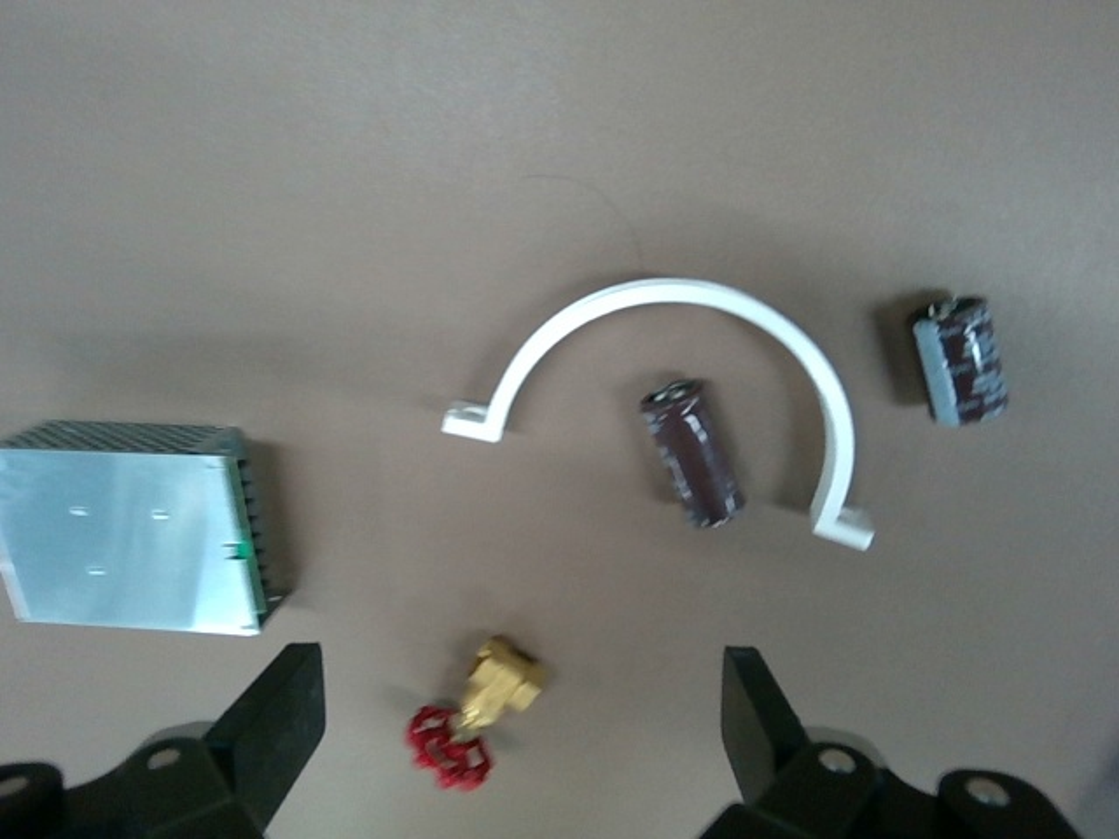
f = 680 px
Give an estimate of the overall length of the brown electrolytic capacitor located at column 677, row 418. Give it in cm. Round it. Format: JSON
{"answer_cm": 7}
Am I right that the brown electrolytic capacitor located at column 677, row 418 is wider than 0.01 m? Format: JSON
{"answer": true}
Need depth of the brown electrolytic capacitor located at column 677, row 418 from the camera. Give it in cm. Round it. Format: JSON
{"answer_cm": 30}
